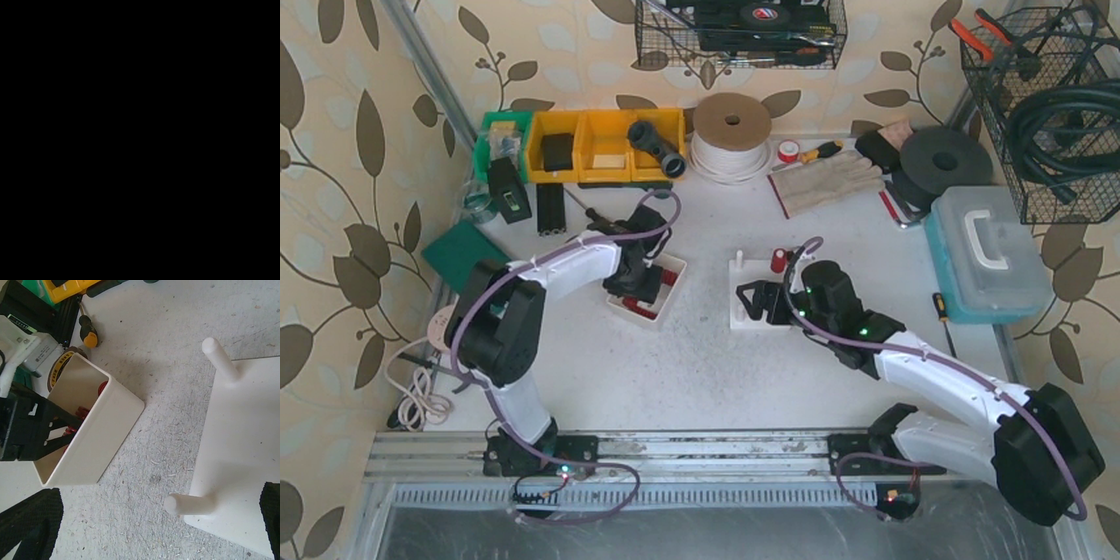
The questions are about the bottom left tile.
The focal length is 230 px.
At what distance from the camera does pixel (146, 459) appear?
Around 26.8 centimeters.
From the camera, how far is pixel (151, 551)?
Around 22.6 centimeters.
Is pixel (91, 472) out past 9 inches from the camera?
Yes
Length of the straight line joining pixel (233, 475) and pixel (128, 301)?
Straight line: 35.4 centimeters.
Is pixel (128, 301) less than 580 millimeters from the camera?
Yes
